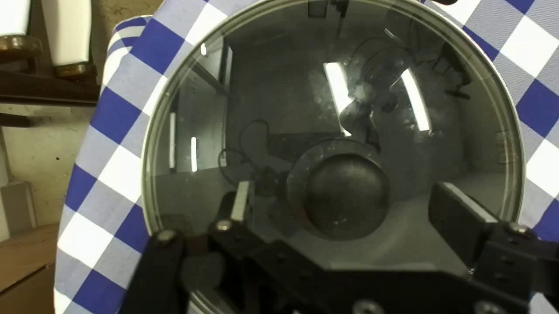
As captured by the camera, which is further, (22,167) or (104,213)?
(22,167)

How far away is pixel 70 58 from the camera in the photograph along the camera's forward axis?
0.597 meters

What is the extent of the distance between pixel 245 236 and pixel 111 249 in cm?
27.2

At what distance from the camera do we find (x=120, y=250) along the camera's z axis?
1.057ft

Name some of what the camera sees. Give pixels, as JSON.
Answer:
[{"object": "glass lid", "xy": [305, 114]}]

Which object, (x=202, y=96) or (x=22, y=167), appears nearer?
(x=202, y=96)

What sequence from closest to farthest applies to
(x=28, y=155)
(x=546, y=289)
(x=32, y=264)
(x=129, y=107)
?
(x=546, y=289), (x=129, y=107), (x=32, y=264), (x=28, y=155)

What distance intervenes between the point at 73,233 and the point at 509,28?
0.473 meters

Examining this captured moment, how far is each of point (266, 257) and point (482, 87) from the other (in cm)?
18.8

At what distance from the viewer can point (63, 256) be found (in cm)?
32.2

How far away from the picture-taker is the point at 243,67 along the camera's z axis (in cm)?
20.2

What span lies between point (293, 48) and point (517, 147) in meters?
0.156

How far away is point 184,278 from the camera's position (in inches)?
3.80

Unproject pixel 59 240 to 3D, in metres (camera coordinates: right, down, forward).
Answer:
(-0.222, 0.083, 0.322)

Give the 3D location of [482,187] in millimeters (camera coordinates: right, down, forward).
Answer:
(133, 20, 211)

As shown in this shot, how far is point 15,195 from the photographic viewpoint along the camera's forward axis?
1008 millimetres

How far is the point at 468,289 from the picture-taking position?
0.259ft

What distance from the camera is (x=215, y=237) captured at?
0.111m
